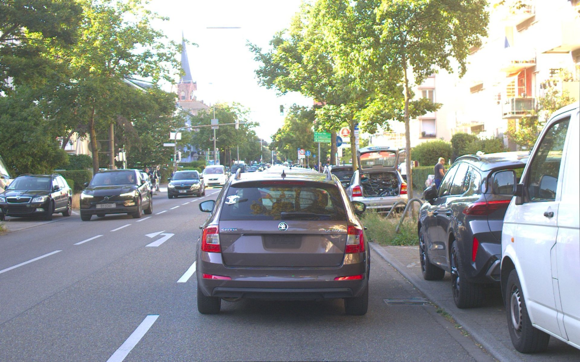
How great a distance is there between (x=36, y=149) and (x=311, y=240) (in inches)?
1562

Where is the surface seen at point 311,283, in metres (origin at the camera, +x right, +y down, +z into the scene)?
(0.21, 0.95, 9.39)

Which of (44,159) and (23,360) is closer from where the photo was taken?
(23,360)

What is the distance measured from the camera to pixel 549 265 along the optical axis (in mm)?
7215

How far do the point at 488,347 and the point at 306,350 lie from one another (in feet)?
5.17

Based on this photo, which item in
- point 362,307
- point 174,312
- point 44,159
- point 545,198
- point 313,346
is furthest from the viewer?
point 44,159

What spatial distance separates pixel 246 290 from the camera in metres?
9.39

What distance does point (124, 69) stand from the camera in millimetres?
41741

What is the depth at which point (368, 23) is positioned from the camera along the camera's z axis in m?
21.5

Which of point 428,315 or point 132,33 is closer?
point 428,315

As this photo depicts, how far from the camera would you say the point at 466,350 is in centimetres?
869

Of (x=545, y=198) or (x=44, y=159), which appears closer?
(x=545, y=198)

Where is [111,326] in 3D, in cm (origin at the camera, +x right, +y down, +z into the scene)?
(-168, 142, 990)

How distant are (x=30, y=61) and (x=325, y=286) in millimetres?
21414

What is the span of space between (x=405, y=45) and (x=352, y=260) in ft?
38.8

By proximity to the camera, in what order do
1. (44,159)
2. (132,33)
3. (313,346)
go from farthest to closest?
1. (44,159)
2. (132,33)
3. (313,346)

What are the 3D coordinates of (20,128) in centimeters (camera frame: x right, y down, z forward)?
(-1219, -222, 4716)

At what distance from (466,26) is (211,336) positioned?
38.7 ft

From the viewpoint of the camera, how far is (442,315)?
35.1 ft

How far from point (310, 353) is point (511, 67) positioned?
51880 millimetres

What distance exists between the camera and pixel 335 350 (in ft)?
28.3

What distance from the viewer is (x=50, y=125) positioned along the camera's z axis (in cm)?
3970

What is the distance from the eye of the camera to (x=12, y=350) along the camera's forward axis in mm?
8615
